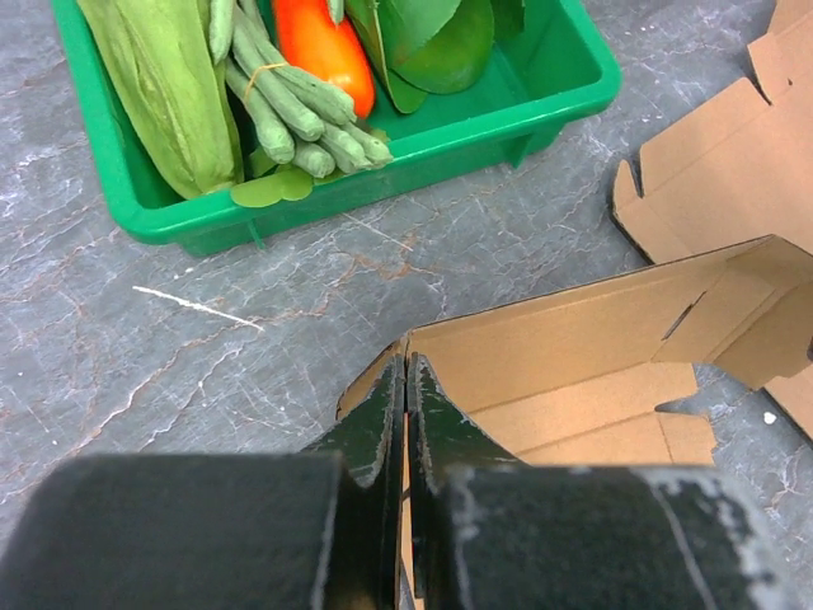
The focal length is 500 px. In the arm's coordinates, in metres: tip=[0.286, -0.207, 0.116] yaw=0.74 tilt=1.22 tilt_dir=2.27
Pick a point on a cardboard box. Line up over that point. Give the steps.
Cardboard box: pixel (727, 174)
Spot straight below the gripper: (387, 417)
Error right in the image: about 0.211 m
Error up in the image: about 0.150 m
Image right, in the arm's axes = (cos(yaw), sin(yaw)) = (cos(0.74), sin(0.74)) = (0.738, 0.674)
Image up, in the arm's axes = (-sin(yaw), cos(yaw)) = (-0.674, 0.738)
Move = error right * image right + error up * image up = 0.211 * (0.738, 0.674) + 0.150 * (-0.674, 0.738) = (0.055, 0.253) m
Goal = tip + move = (0.286, -0.207) + (0.055, 0.253) = (0.341, 0.046) m
Distance to move = sqrt(0.055^2 + 0.253^2) = 0.259 m
Lined up already (within 0.02 m)? 0.259 >= 0.02, so no
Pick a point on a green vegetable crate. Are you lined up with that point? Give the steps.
Green vegetable crate: pixel (554, 75)
Spot straight below the gripper: (387, 417)
Error right in the image: about 0.089 m
Error up in the image: about 0.184 m
Image right, in the arm's axes = (cos(yaw), sin(yaw)) = (cos(0.74), sin(0.74)) = (0.738, 0.674)
Image up, in the arm's axes = (-sin(yaw), cos(yaw)) = (-0.674, 0.738)
Move = error right * image right + error up * image up = 0.089 * (0.738, 0.674) + 0.184 * (-0.674, 0.738) = (-0.058, 0.196) m
Goal = tip + move = (0.286, -0.207) + (-0.058, 0.196) = (0.228, -0.011) m
Distance to move = sqrt((-0.058)^2 + 0.196^2) = 0.204 m
Lined up (within 0.02 m)? 0.204 >= 0.02, so no
